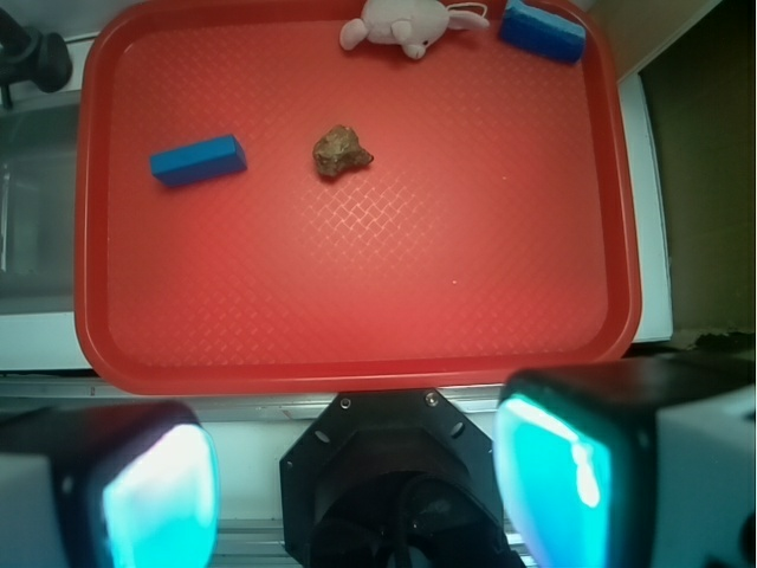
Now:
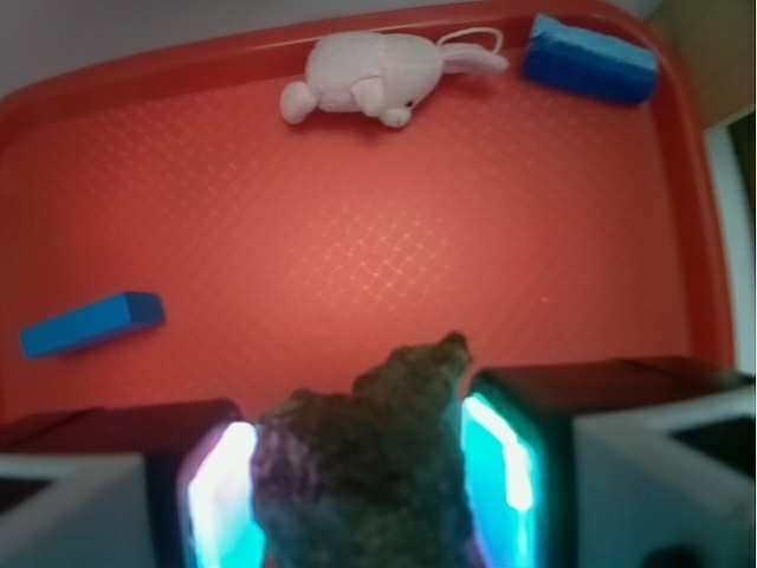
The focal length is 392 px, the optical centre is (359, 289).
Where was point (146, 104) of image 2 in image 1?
[243, 26]
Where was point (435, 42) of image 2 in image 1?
[446, 6]
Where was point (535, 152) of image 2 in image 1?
[504, 85]
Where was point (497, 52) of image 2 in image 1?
[483, 17]
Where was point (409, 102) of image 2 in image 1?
[425, 41]
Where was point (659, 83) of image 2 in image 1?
[586, 46]
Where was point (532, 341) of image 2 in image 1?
[494, 204]
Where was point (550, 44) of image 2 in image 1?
[516, 15]
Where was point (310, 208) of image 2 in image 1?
[353, 105]
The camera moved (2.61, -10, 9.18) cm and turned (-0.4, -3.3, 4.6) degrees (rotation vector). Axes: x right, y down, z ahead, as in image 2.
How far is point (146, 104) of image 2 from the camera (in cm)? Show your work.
Same point in image 1: (243, 26)
Lens distortion: too large to triangulate
Estimated depth ≈ 20.5 cm
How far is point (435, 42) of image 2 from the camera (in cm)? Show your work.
Same point in image 1: (446, 6)
Lens distortion: too large to triangulate
Estimated depth ≈ 19.6 cm
